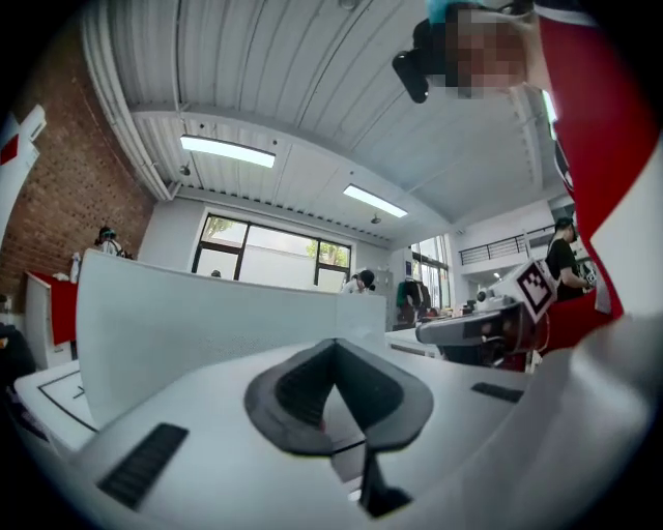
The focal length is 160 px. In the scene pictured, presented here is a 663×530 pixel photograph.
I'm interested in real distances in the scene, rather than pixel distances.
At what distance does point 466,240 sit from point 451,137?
18.260 feet

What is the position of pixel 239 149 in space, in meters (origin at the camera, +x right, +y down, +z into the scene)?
(-1.009, -1.246, 1.319)

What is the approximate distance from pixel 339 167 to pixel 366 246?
7.922 ft

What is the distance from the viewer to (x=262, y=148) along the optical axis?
1685mm

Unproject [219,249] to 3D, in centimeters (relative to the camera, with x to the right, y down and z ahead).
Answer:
(-221.7, -28.0, 264.7)

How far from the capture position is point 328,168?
6.723 feet

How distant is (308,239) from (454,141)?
3.211 meters

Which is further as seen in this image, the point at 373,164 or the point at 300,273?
the point at 300,273

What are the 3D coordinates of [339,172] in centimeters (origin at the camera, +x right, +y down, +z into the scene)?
(9.1, -136.5, 211.7)

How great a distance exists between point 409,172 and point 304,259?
264.0 centimetres

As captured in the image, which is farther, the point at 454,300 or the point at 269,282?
the point at 454,300

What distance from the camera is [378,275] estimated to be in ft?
11.848

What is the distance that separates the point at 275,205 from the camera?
298.7 cm

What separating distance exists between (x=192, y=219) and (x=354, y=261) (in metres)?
3.621

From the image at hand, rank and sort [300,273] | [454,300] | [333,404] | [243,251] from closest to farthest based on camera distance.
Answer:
[333,404], [243,251], [300,273], [454,300]

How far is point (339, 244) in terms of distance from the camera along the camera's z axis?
397.1cm

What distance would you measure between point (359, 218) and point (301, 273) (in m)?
1.782

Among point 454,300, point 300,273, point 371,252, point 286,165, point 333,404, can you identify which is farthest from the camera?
point 454,300

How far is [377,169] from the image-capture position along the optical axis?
6.205ft

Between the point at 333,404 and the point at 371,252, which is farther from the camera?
the point at 371,252

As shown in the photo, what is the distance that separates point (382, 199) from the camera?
212.4 centimetres

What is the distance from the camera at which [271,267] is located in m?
3.117

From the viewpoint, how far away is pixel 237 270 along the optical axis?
2759 mm
